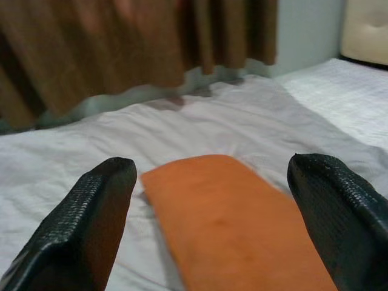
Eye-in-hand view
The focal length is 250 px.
So which is further, the pillow near (231, 224) or the spot at pixel (273, 136)?
Answer: spot at pixel (273, 136)
Tell me which of the spot at pixel (209, 134) and the spot at pixel (312, 177) sits nearer to the lens.
Answer: spot at pixel (312, 177)
Of the spot at pixel (147, 75) and the spot at pixel (197, 225), which one is farther from the camera?
Answer: spot at pixel (147, 75)
Check which of the spot at pixel (134, 56) and the spot at pixel (123, 153) is farther from the camera.
Answer: spot at pixel (134, 56)
